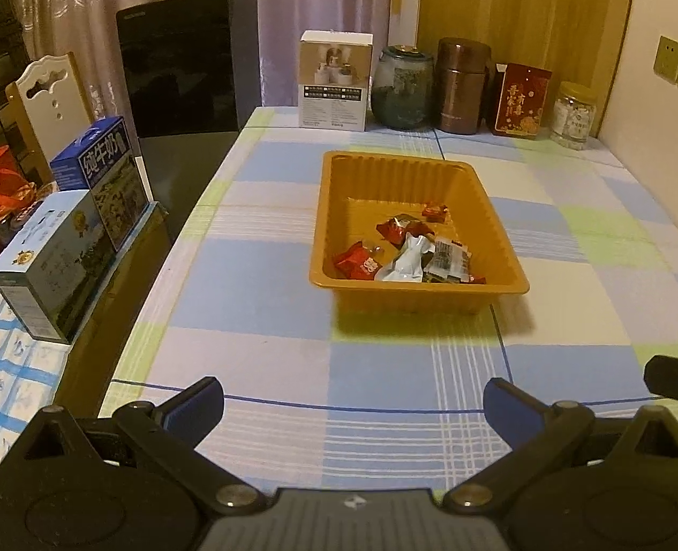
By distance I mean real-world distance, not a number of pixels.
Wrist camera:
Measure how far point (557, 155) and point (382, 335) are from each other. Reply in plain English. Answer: Close to 62.6 cm.
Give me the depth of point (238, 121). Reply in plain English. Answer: Roughly 95.1 cm from the viewpoint.
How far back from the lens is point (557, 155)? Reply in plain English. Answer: The depth is 73.4 cm.
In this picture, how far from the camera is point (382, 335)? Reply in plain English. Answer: I'd estimate 39.4 cm.
